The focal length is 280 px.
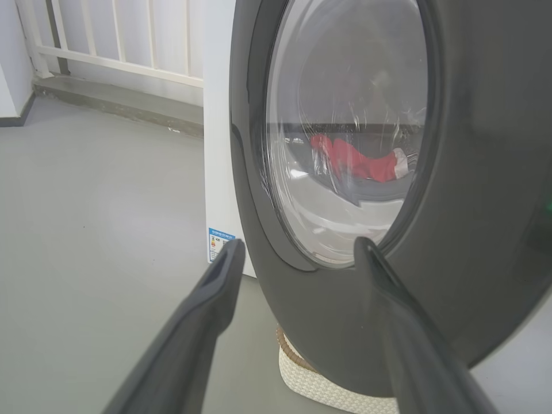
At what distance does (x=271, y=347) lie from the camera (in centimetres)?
57.6

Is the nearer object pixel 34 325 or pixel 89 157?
pixel 34 325

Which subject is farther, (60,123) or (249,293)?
(60,123)

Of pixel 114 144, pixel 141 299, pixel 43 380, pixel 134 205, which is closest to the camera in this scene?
pixel 43 380

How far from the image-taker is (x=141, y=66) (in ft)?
4.699

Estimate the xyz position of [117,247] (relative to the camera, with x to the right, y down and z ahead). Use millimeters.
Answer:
(-423, 110, 775)

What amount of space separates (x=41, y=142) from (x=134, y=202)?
0.644 metres

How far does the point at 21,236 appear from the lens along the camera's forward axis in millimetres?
772

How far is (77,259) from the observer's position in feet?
2.381

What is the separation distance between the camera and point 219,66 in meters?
0.466

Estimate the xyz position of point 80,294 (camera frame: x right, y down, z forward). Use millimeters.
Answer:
(-434, 196, 639)

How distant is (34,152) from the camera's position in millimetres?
1165

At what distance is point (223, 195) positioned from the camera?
1.971 feet

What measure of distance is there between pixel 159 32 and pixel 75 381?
138.9 cm

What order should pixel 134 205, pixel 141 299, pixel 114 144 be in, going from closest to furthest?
pixel 141 299
pixel 134 205
pixel 114 144

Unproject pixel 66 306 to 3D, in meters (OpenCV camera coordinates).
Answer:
(-0.445, 0.213, 0.609)

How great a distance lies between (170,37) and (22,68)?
753 mm

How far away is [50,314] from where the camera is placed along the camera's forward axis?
0.590 meters

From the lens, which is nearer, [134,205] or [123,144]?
[134,205]

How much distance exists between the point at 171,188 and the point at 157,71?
72.5cm

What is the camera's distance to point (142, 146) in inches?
51.49

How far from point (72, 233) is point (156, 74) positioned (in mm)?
954

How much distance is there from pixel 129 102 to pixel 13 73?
0.483m
